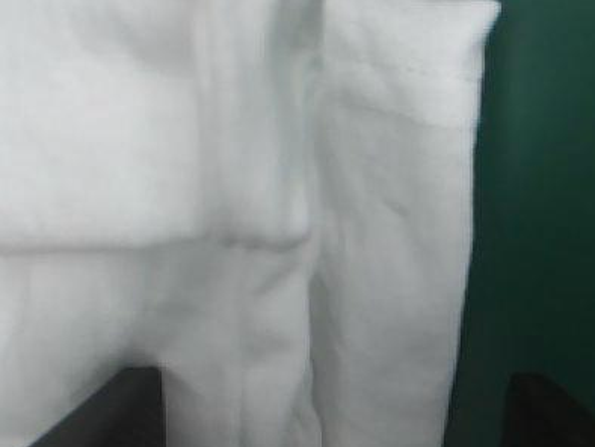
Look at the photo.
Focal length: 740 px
What is the Euclidean distance from the gripper fingertips to the T-shirt at (70, 126)? (in cm)
6.2

